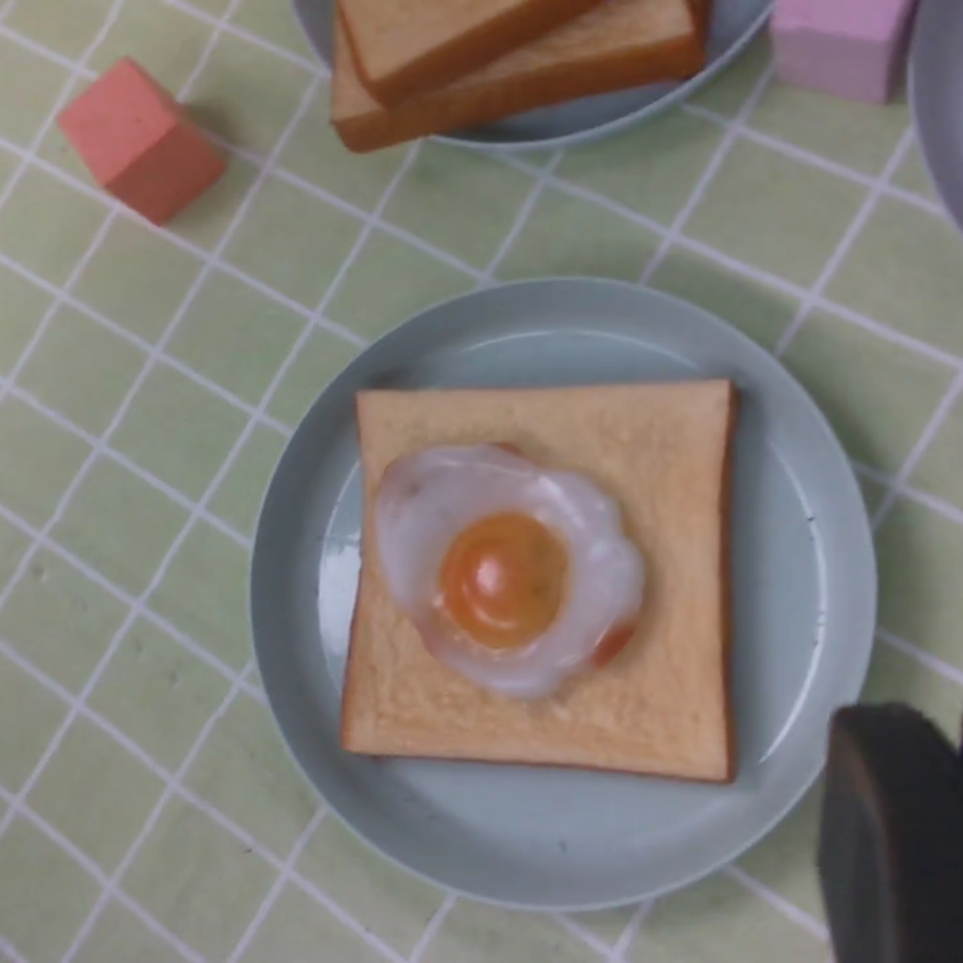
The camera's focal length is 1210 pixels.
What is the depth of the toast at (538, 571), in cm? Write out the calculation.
Actual span ≈ 11.0 cm
Endpoints: (538, 763), (539, 389)
Apparent span = √((539 − 538)² + (763 − 389)²) = 374 px
Distance from the camera = focal length × actual span ÷ apparent span = 1210 × 11.0 ÷ 374 = 35.6 cm
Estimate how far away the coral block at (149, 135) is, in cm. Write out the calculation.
Actual span ≈ 3.8 cm
Endpoints: (98, 181), (181, 108)
Apparent span = √((181 − 98)² + (181 − 108)²) = 111 px
Distance from the camera = focal length × actual span ÷ apparent span = 1210 × 3.8 ÷ 111 = 41.4 cm
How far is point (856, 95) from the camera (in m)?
0.368
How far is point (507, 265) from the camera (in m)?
0.398
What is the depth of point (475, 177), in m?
0.408
